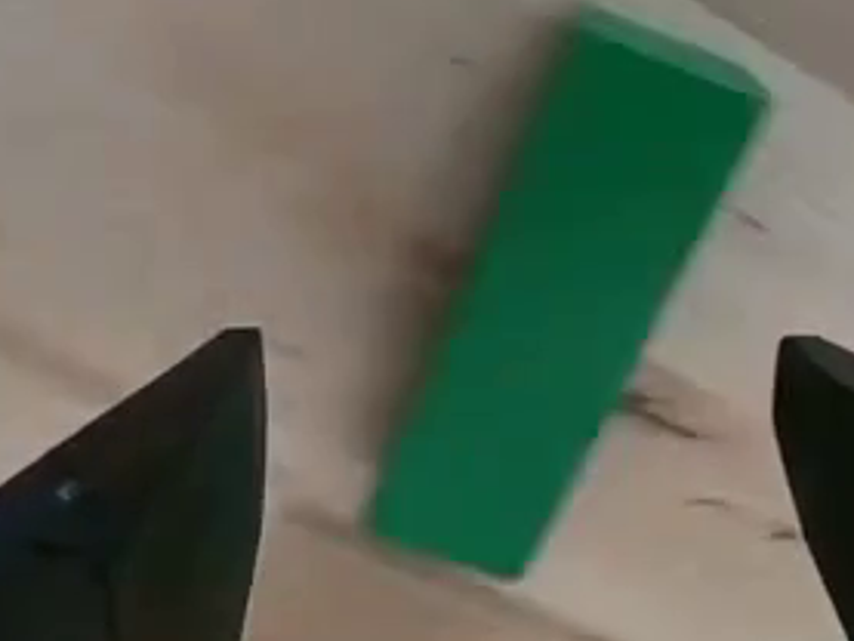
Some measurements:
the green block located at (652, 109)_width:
0.023 metres.
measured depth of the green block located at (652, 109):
0.114 metres.
